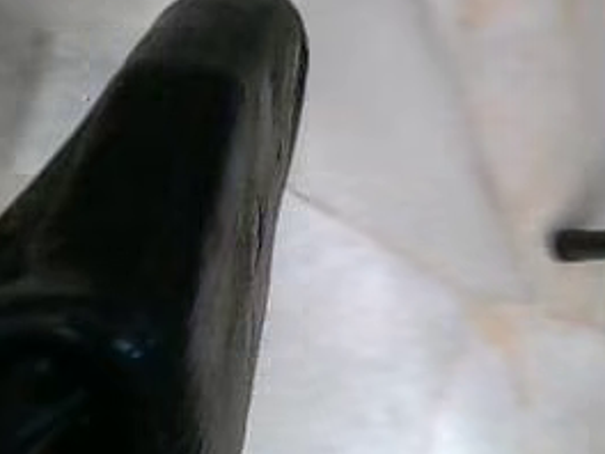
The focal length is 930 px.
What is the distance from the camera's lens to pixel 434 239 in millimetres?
686

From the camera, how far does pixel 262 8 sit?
0.090 m

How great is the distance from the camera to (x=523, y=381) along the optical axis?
2.306 ft

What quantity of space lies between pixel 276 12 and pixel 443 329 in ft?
2.032

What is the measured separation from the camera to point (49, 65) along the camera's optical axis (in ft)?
2.162

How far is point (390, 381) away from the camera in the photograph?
697mm

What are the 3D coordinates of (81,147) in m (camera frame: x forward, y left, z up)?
(0.074, 0.016, 0.006)

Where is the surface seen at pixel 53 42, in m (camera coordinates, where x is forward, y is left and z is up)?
(0.657, 0.167, 0.127)

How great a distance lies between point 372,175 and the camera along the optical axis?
679 mm

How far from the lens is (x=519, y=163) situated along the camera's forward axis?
0.683 meters

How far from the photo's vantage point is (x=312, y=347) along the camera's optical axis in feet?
2.267

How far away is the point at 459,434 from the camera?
2.316 feet

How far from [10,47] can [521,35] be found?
358 millimetres

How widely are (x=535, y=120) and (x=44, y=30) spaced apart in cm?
35.2

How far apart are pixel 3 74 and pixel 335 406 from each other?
12.86 inches

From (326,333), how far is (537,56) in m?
0.257

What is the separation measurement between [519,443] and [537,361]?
6.4 cm

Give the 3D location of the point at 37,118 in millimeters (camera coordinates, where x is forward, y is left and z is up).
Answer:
(663, 177, 76)
